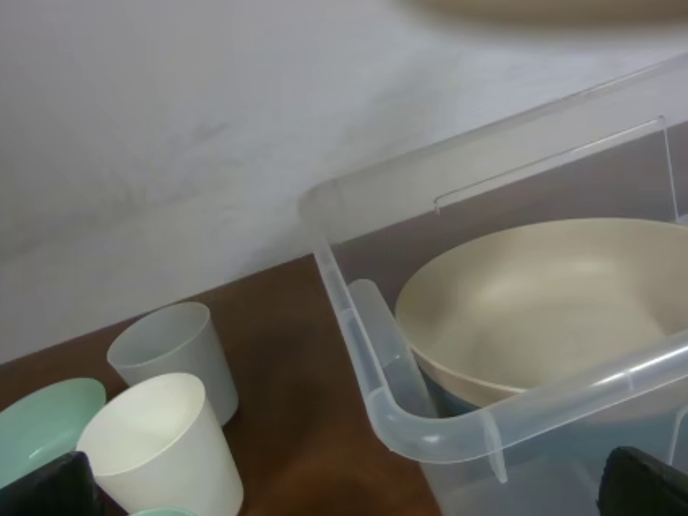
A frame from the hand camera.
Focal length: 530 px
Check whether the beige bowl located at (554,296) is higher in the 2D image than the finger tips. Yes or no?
yes

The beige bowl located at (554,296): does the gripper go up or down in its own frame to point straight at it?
down

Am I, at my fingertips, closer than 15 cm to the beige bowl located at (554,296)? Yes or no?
no

